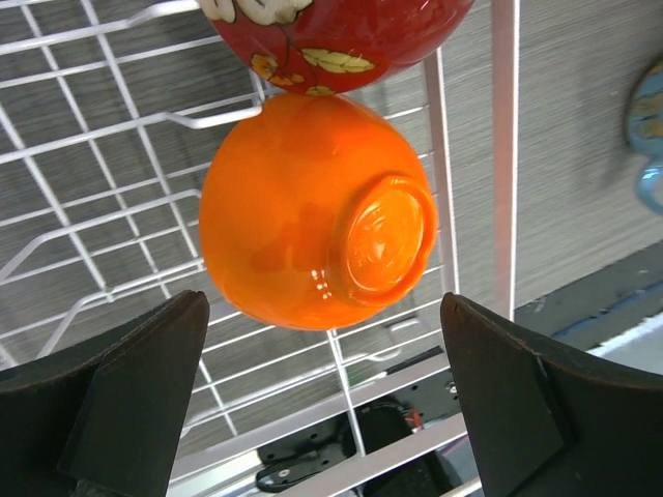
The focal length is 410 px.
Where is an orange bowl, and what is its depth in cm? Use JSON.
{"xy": [318, 217], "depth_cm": 14.9}
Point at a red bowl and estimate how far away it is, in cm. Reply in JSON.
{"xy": [312, 47], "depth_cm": 12.5}
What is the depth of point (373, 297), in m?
0.169
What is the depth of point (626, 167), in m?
0.356
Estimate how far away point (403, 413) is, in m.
0.362
